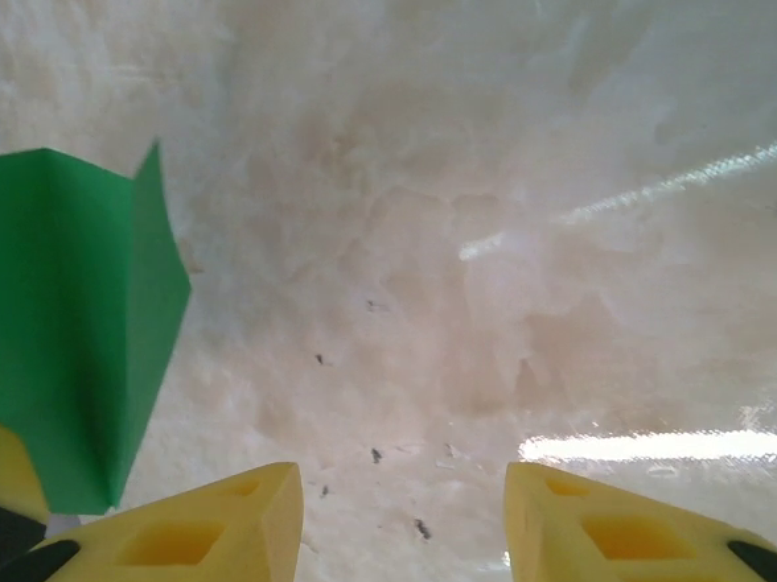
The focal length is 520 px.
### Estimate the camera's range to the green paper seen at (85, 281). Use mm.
approx. 205 millimetres

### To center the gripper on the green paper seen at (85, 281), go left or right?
left

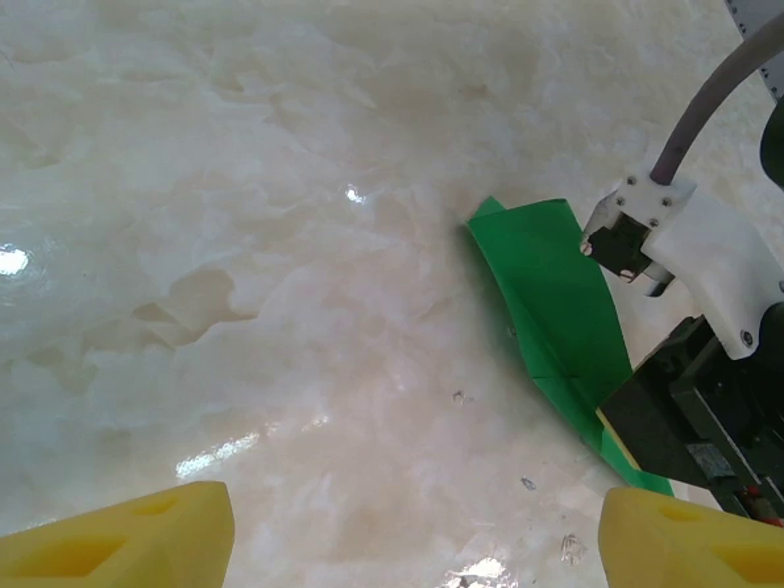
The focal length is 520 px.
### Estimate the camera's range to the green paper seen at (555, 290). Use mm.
approx. 267 millimetres

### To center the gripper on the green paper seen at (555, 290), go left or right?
right

